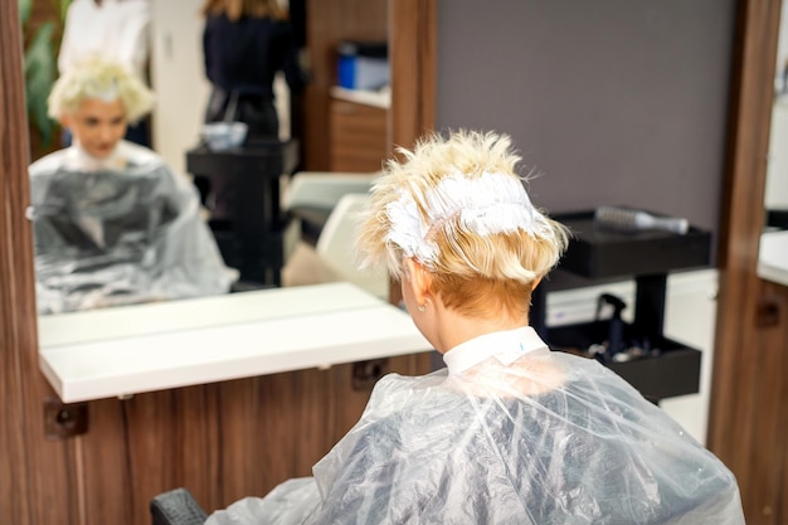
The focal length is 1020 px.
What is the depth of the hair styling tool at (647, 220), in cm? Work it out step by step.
Edges: (594, 215), (689, 228)
Actual span parallel to the image plane ~ 21.6 cm
Apparent span = sqrt((689 - 594)**2 + (228 - 215)**2) = 96 px
Depth = focal length * actual span / apparent span = 1020 * 21.6 / 96 = 229.5 cm
